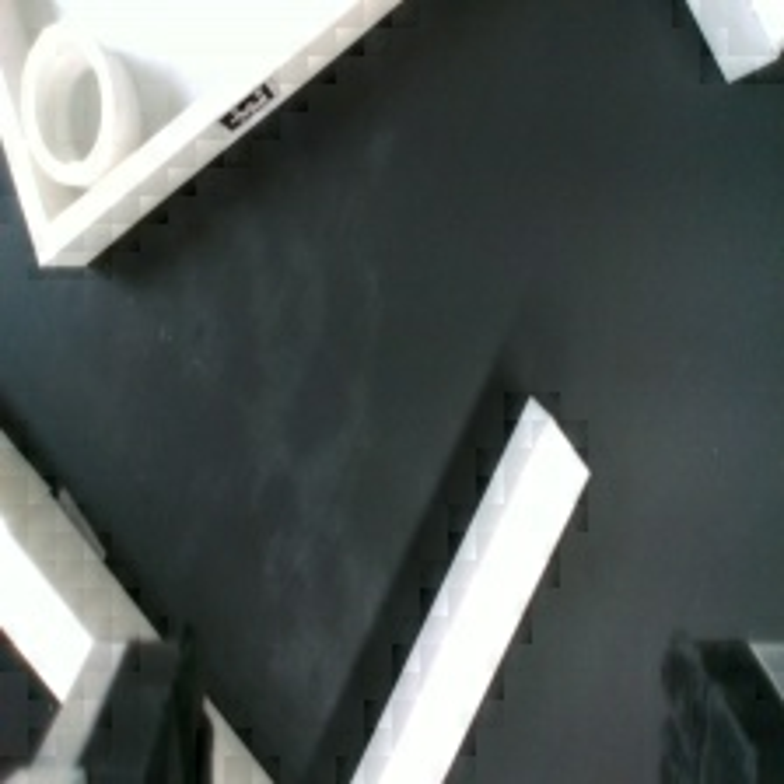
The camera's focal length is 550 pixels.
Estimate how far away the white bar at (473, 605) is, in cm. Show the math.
True size ≈ 3.2 cm
Opposite edges: (443, 591), (516, 625)
Apparent size = √((516 − 443)² + (625 − 591)²) = 81 px
Depth = focal length × true size ÷ apparent size = 550 × 3.2 ÷ 81 = 21.7 cm
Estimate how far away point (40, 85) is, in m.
0.200
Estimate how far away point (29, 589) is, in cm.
21.9
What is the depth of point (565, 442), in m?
0.213
